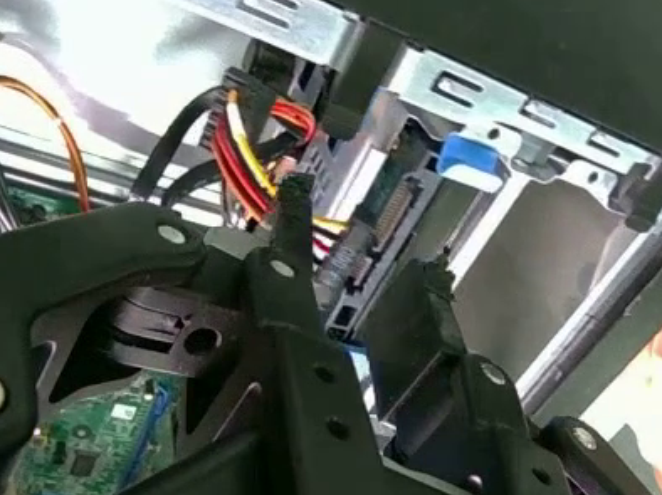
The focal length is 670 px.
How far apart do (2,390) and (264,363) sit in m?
0.04

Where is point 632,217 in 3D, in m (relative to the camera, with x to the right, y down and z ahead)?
(0.082, -0.008, 0.187)

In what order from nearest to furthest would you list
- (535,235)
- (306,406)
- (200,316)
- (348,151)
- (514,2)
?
(306,406), (200,316), (514,2), (348,151), (535,235)

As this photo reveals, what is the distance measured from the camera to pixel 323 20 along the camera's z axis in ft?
0.46

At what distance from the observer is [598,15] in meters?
0.15

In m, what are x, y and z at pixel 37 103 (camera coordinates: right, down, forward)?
(-0.124, -0.061, 0.281)

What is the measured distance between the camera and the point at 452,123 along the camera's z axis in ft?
0.57

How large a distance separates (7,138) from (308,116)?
0.16m

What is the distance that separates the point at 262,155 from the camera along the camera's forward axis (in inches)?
8.65

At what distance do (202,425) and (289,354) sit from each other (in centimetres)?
2.5

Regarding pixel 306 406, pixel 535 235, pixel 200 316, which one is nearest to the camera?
pixel 306 406

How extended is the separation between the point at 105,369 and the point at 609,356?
16.6 centimetres

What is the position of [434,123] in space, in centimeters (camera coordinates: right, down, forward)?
(2.6, -3.2, 17.7)

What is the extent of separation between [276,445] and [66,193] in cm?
27.7

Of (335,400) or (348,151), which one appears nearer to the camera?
(335,400)

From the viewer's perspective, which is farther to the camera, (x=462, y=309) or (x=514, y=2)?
(x=462, y=309)

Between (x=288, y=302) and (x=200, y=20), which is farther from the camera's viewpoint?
(x=200, y=20)

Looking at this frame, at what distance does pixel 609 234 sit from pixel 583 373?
0.05 m

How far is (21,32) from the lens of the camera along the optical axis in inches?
11.14

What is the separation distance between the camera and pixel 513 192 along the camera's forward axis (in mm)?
191

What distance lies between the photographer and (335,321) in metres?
0.21

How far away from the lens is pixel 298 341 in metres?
0.09

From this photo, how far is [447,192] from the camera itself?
18.8 centimetres
